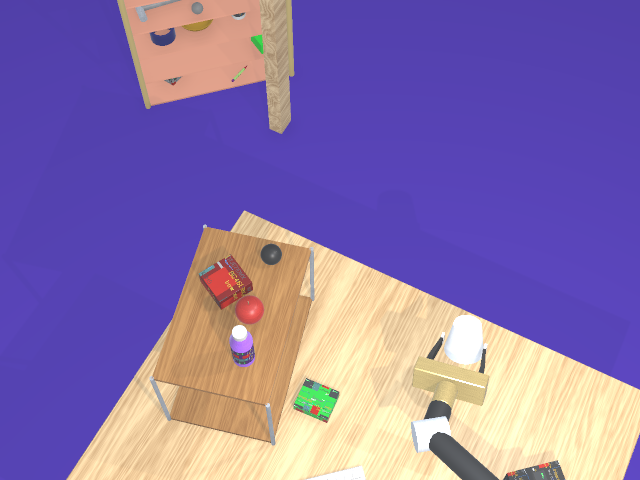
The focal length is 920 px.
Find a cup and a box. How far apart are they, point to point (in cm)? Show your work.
Cup: pixel (465, 340), depth: about 195.6 cm
Box: pixel (316, 400), depth: about 211.7 cm
Offset across the image: about 35.5 cm
Depth offset = 211.7 - 195.6 = 16.1 cm
Total distance = sqrt(offset across the image^2 + depth offset^2) = sqrt(35.5^2 + 16.1^2) = 39.0 cm
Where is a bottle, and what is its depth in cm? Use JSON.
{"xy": [242, 346], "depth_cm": 182.7}
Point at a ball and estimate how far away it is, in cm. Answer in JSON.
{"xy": [271, 254], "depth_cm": 199.3}
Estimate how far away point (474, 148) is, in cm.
351.0
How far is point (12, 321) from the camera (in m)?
3.15
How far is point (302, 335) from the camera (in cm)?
222.2
